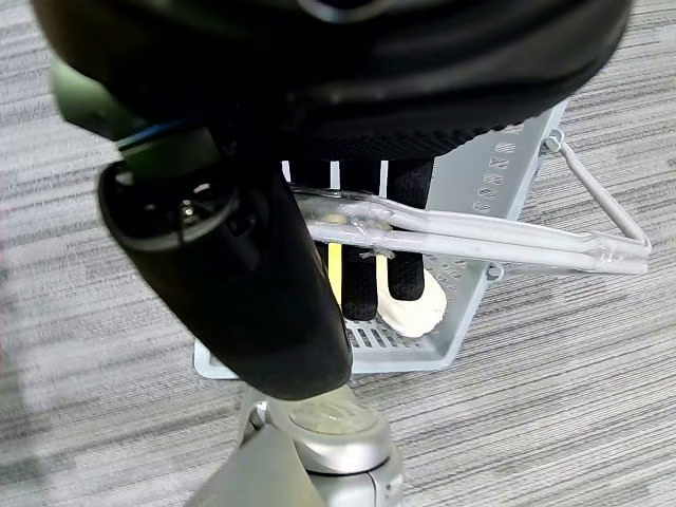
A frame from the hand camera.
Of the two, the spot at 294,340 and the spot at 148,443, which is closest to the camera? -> spot at 294,340
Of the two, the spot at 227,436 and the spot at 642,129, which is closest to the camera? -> spot at 227,436
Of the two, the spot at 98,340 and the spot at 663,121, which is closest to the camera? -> spot at 98,340
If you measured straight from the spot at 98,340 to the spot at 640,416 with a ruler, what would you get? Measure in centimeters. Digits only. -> 94.1
